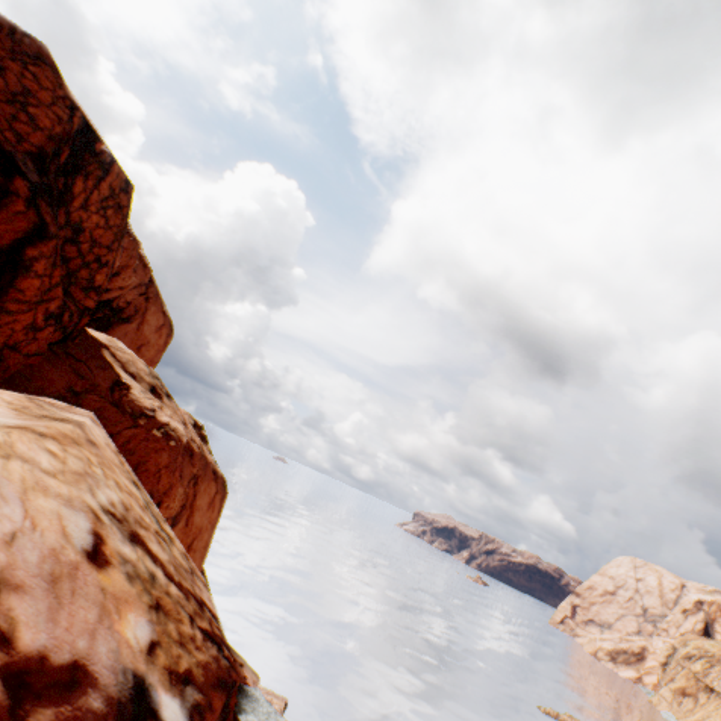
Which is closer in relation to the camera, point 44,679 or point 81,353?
point 44,679

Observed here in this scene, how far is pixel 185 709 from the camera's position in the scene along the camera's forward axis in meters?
4.59

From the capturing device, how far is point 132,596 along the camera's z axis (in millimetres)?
5148

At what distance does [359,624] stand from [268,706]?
29994 millimetres

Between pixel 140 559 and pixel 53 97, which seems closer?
pixel 140 559

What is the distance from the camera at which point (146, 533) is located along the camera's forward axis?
6.38 m

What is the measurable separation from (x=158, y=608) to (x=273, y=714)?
34343 mm

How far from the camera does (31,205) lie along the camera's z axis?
11391 millimetres

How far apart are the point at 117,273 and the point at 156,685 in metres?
27.4

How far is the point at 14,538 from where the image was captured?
4.30 m

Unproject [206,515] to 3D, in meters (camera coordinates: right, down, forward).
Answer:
(-7.98, 8.19, 25.79)

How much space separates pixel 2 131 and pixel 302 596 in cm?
6250

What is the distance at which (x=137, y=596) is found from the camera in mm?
5217

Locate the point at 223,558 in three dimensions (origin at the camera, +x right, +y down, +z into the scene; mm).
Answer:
(-17781, 26046, 64339)

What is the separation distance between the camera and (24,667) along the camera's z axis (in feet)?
11.5

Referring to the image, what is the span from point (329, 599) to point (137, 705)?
6911 cm

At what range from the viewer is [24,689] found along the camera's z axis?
3.38 metres

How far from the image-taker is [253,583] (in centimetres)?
5915

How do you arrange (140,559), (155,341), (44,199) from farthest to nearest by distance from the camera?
(155,341), (44,199), (140,559)

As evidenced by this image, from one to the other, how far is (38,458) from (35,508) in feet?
2.82

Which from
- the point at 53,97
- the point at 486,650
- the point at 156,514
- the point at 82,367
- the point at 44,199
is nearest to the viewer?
the point at 156,514

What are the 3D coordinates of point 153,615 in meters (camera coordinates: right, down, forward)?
(-2.17, 2.71, 5.22)

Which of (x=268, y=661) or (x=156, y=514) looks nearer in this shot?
(x=156, y=514)
